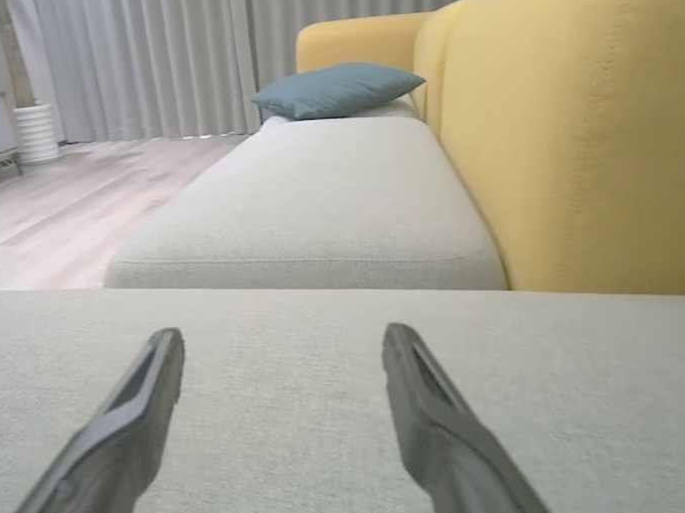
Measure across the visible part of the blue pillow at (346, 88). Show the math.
Physical size ≈ 52.5 cm
Edge pixels: (264, 108), (413, 73)
Size in pixels = √((413 − 264)² + (108 − 73)²) = 153 px
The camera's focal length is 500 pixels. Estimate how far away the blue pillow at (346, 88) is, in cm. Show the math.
Depth = focal length × physical size ÷ size in pixels = 500 × 52.5 ÷ 153 = 171.6 cm
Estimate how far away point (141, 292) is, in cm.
51.8
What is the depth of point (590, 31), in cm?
46.3
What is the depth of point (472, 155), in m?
0.923
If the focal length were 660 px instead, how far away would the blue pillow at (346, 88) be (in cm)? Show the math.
Depth = focal length × physical size ÷ size in pixels = 660 × 52.5 ÷ 153 = 226.5 cm
